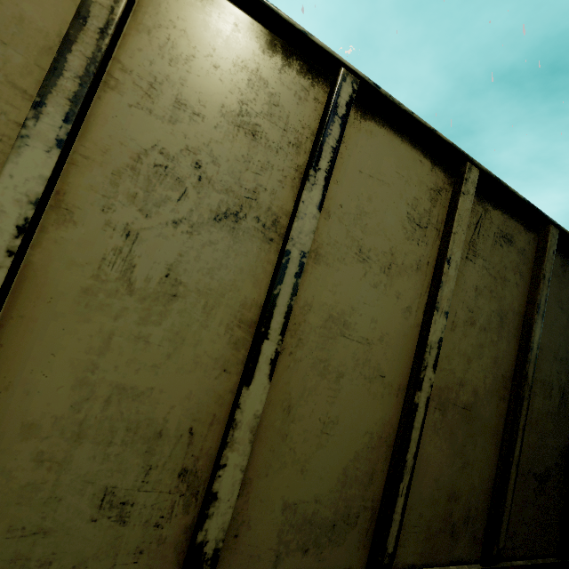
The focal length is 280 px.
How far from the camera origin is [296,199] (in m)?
1.59

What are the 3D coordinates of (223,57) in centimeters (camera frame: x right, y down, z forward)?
(-31, -116, 145)

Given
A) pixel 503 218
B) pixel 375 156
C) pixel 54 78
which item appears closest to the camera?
pixel 54 78

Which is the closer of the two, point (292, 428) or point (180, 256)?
point (180, 256)

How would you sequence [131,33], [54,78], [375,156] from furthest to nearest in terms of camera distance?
[375,156], [131,33], [54,78]

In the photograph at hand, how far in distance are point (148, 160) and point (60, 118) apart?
0.33 metres

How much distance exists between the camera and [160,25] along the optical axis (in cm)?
134

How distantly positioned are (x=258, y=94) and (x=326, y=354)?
58.5 inches

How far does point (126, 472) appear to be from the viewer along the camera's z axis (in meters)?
1.26

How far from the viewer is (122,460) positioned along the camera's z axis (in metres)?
1.26

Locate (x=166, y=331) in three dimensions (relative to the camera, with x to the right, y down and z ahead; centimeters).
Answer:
(-55, 22, 133)

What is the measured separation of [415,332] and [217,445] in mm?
1428

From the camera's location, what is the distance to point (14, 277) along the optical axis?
1.11m

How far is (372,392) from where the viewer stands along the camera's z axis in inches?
71.1

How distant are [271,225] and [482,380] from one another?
2060 mm

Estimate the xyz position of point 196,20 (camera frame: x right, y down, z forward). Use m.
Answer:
(-0.43, -1.30, 1.40)

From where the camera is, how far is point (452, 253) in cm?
200

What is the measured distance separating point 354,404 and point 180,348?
1.09 m

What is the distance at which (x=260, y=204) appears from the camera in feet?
4.99

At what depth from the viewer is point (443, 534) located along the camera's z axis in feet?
6.70

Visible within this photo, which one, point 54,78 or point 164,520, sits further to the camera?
point 164,520

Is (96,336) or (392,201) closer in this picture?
(96,336)

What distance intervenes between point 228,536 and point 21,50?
2356 mm
